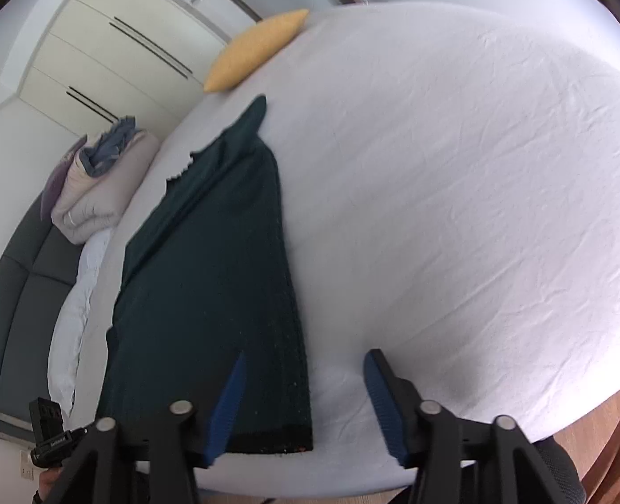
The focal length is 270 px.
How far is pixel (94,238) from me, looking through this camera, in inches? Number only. 46.8
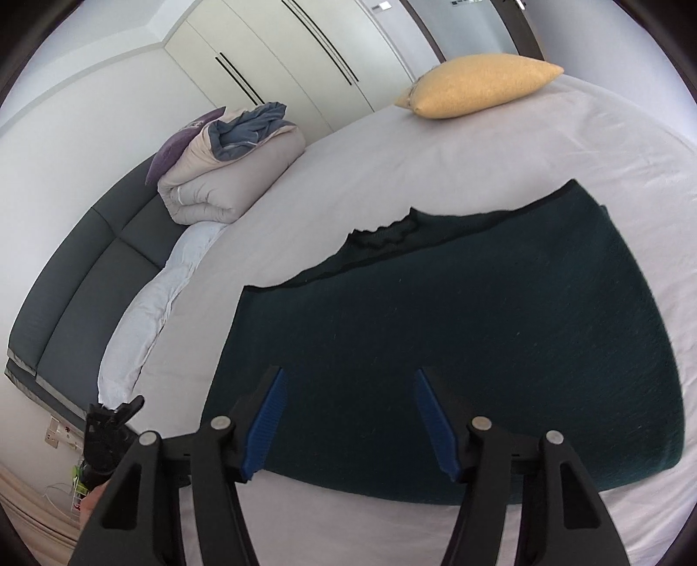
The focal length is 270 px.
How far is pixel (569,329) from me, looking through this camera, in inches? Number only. 5.3
